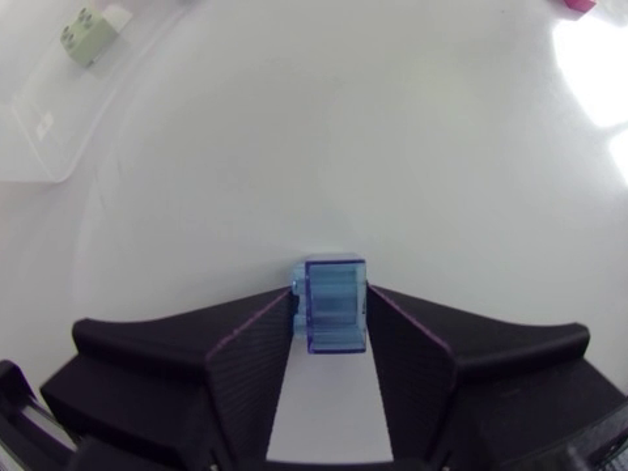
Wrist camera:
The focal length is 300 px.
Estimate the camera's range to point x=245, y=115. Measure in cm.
12.4 cm
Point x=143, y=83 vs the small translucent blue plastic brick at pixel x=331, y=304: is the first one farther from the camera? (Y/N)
Y
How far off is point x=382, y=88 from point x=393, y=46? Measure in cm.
2.7 cm
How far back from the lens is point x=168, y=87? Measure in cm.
12.6 cm
